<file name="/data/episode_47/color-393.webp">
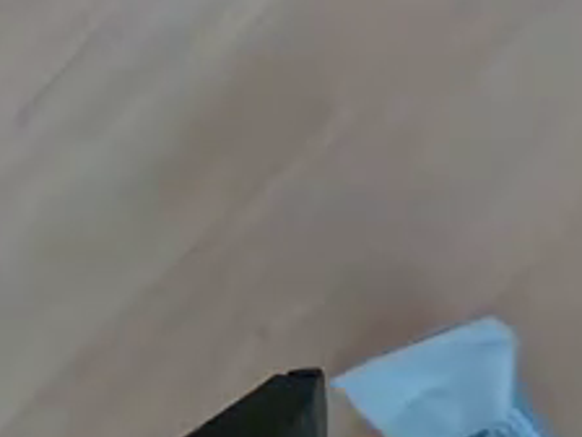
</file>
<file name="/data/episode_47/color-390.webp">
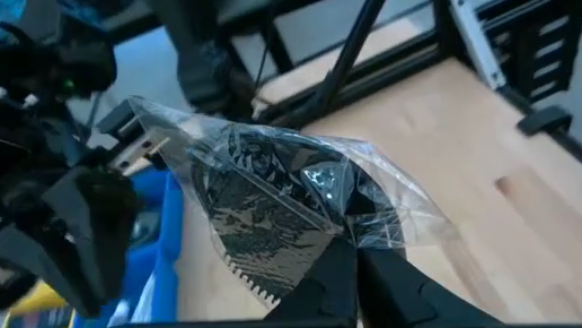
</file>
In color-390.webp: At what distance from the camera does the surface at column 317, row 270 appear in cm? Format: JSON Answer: {"result_cm": 7.7}
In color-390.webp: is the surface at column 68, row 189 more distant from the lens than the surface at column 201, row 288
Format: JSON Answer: {"result": false}
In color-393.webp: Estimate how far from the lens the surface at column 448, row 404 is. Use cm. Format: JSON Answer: {"result_cm": 14.7}
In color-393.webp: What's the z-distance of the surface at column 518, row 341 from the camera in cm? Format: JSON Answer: {"result_cm": 16.0}
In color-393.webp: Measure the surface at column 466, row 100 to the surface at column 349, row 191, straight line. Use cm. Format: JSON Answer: {"result_cm": 2.8}
